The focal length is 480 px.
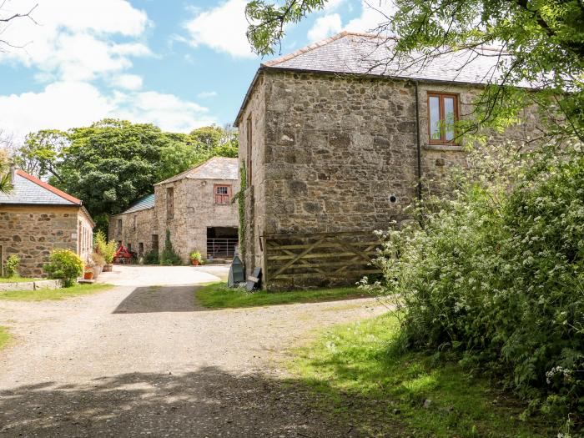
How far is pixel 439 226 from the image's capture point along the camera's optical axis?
233 inches

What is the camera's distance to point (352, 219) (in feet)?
44.2

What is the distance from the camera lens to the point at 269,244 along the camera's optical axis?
42.0 feet

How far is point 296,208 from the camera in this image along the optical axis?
13141 millimetres

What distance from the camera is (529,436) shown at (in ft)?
11.0

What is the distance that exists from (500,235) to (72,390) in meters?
4.62

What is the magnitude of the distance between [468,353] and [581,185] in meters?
1.92

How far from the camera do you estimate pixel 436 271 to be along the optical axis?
219 inches

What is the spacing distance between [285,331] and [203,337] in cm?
134

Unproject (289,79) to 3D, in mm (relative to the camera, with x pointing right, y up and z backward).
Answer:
(-58, 3847, -13273)

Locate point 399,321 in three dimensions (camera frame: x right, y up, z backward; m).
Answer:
(1.43, -1.37, -6.43)

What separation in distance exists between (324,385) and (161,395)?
64.9 inches

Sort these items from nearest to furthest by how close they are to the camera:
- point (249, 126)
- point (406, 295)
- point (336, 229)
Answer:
1. point (406, 295)
2. point (336, 229)
3. point (249, 126)

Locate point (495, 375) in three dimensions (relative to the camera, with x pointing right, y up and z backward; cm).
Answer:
(190, -146, -448)

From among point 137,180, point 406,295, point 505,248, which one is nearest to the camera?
point 505,248

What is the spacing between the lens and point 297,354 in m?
6.37

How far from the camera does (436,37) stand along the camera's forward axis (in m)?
5.46

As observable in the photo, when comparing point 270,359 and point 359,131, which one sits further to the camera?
point 359,131

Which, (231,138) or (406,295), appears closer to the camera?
(406,295)

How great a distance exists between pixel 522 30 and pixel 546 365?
2.94 metres

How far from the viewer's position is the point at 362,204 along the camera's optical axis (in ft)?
44.5

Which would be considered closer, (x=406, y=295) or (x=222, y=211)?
(x=406, y=295)

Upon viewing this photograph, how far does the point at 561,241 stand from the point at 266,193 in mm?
9357
